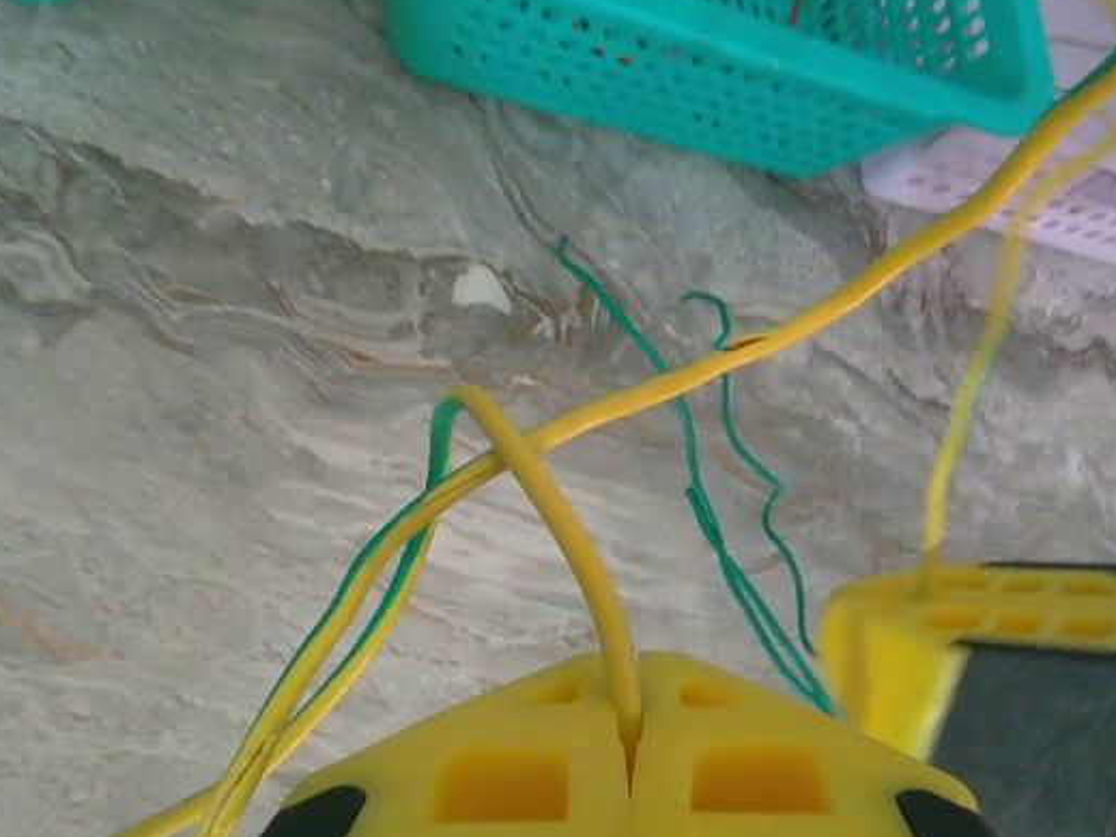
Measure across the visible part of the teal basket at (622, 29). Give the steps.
Physical size ~ 23.9 cm
Edges: (390, 22), (1039, 22)
Size in the image = 1039 - 390 = 649 px
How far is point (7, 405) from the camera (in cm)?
23.4
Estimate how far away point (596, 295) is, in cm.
32.7
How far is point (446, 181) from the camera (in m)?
0.314
